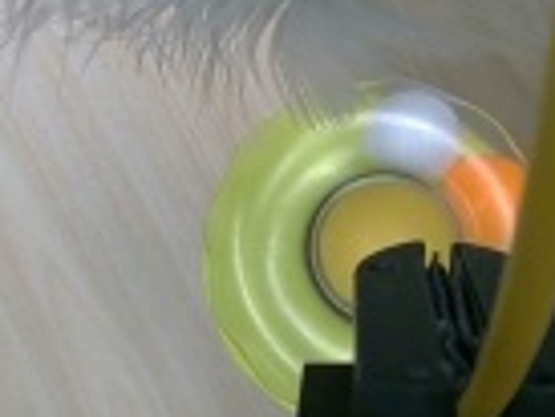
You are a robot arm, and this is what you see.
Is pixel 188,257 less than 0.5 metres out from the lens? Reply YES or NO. YES
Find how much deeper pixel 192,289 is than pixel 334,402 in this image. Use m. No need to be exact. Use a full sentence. Pixel 192,289 sits deeper in the scene than pixel 334,402, by 0.24 metres.
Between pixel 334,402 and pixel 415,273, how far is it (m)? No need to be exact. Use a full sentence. In the real scene, pixel 415,273 and pixel 334,402 are separated by 0.03 metres, point to point.
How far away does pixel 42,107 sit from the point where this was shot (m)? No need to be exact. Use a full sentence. The camera depth at pixel 42,107 is 0.34 metres.
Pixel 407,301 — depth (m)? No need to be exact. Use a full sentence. From the viewpoint of this photo, pixel 407,301 is 0.10 metres away.
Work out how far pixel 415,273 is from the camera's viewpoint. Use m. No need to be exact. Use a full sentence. Pixel 415,273 lies at roughly 0.12 metres from the camera.
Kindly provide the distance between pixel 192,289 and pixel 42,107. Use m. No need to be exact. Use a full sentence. The distance separating pixel 192,289 and pixel 42,107 is roughly 0.09 metres.
